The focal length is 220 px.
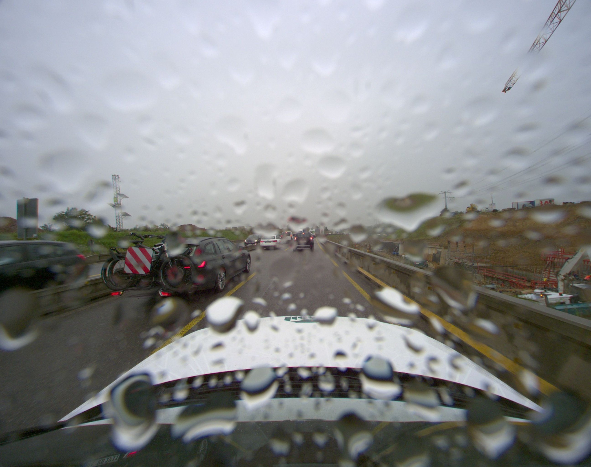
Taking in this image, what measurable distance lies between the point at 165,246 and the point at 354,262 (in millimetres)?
6812

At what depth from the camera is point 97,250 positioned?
3862 millimetres

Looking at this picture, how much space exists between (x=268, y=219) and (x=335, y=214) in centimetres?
4542

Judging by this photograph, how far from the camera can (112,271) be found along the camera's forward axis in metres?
3.93

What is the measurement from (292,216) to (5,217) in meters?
33.9

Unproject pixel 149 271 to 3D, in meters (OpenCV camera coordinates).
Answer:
(-2.76, 0.71, 4.06)

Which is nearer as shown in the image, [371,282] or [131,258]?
[131,258]

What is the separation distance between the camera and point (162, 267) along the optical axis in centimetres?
427

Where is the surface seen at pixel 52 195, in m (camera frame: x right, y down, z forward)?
(-3.92, -0.57, 3.51)

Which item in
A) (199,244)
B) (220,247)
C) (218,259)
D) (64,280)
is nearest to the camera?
(64,280)

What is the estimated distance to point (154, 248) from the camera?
13.5ft

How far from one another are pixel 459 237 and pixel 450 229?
1140cm

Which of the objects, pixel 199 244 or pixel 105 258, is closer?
pixel 105 258

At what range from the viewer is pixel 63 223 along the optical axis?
3.62 metres

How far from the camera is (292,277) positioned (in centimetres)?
766

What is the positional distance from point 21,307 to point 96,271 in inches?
67.8

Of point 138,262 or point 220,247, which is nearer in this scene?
point 138,262

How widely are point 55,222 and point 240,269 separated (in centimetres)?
444

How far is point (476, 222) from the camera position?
66247mm

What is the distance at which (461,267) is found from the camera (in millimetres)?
52126

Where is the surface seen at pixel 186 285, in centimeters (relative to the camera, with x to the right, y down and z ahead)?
(-229, 105, 447)

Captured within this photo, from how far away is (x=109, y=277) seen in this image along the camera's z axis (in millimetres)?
3870

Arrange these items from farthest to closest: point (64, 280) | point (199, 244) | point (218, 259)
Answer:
point (218, 259) → point (199, 244) → point (64, 280)
